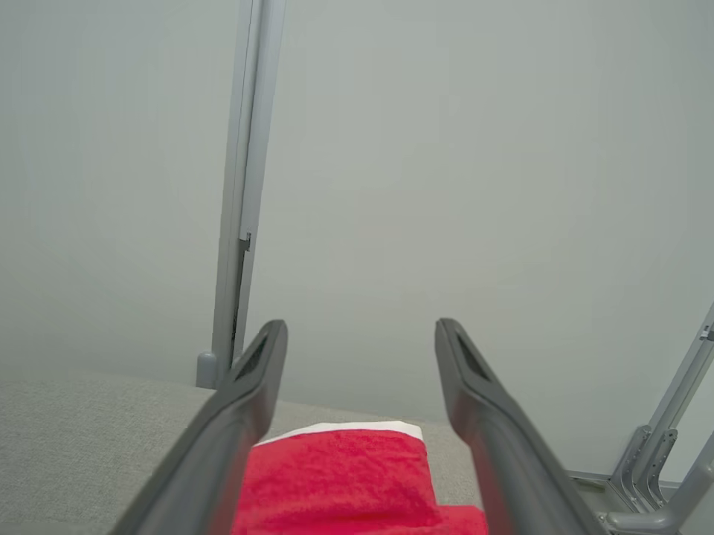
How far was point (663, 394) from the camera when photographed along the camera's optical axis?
0.938 metres

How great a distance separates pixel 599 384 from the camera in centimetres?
90.6

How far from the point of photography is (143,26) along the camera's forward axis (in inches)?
26.51

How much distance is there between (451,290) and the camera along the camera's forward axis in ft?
2.672

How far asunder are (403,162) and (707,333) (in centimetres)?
86.3

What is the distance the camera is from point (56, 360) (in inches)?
29.92

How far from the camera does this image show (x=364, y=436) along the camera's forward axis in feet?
0.837

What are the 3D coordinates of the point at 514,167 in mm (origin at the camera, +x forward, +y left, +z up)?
(778, -323, 204)

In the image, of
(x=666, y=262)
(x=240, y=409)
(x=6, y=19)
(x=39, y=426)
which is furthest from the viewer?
(x=666, y=262)

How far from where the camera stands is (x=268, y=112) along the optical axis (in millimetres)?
711

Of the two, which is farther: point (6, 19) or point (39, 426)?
point (6, 19)

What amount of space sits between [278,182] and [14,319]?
2.038 ft

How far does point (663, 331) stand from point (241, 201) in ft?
3.412

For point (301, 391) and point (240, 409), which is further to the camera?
point (301, 391)

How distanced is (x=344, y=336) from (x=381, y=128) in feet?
1.408

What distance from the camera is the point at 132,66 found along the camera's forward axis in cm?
68.6

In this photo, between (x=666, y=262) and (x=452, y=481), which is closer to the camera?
(x=452, y=481)

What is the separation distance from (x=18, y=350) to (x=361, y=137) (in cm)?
84.2

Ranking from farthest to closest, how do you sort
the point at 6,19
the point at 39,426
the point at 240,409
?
the point at 6,19, the point at 39,426, the point at 240,409

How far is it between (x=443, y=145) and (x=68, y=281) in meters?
0.803

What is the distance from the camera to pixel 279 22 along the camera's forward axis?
67.9 centimetres

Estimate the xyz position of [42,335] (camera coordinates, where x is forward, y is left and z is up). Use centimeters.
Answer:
(75.4, 66.2, -14.2)

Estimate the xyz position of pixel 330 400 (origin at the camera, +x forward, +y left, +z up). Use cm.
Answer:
(82.1, 5.9, -30.4)
